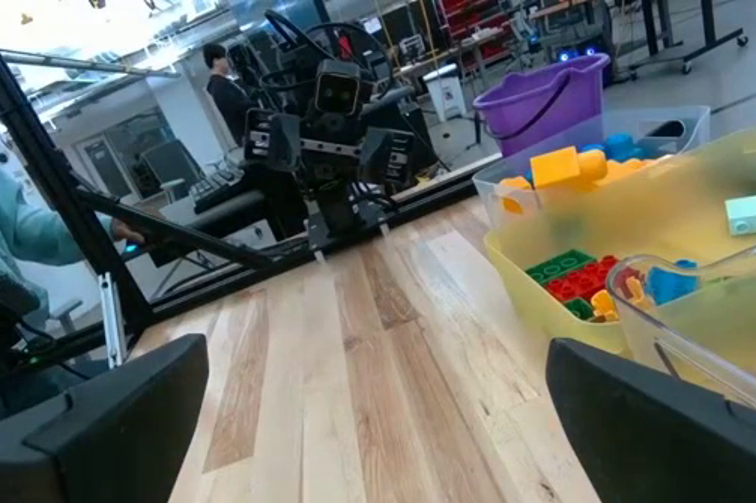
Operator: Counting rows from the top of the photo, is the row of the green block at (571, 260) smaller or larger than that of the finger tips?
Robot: The row number is smaller for the green block at (571, 260).
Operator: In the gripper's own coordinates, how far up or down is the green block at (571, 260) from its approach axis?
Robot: The gripper should go 83 mm down.
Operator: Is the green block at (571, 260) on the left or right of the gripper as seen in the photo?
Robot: I'm going with right.
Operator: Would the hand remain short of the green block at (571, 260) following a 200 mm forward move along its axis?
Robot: Yes.
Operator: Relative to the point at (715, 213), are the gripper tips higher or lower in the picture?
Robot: The gripper tips are lower in the picture.
